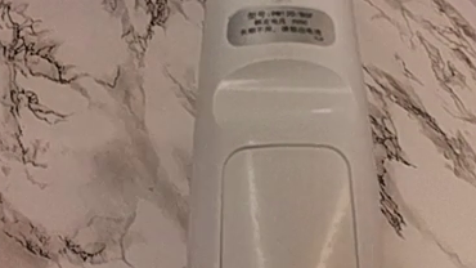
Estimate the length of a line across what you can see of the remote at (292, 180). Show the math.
Physical size ≈ 4.2 cm
Edges: (191, 182), (376, 179)
Size in pixels = √((376 - 191)² + (182 - 179)²) = 185 px
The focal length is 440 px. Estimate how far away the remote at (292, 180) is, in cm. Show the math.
Depth = focal length × physical size / size in pixels = 440 × 4.2 / 185 = 10.0 cm
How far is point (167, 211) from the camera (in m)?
0.21
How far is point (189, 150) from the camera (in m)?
0.24
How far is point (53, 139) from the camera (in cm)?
20.8
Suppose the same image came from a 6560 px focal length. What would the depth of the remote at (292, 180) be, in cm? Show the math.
Depth = focal length × physical size / size in pixels = 6560 × 4.2 / 185 = 148.9 cm
